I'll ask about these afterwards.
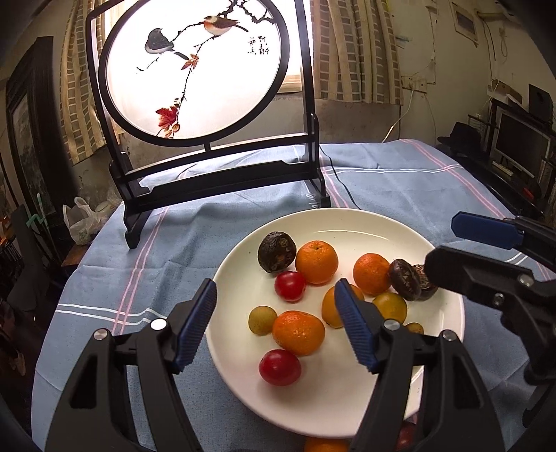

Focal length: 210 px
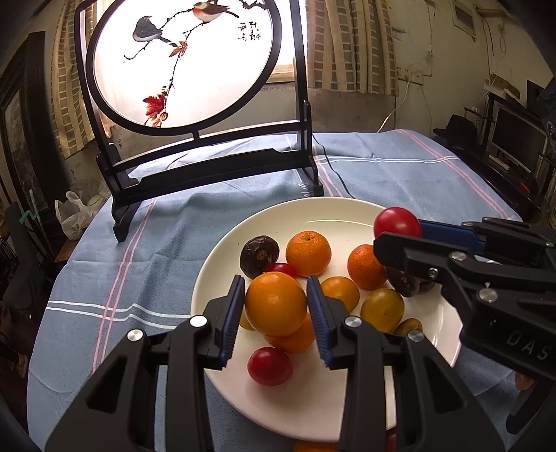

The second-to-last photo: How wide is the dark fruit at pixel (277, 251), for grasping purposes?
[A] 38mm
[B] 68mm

[A]

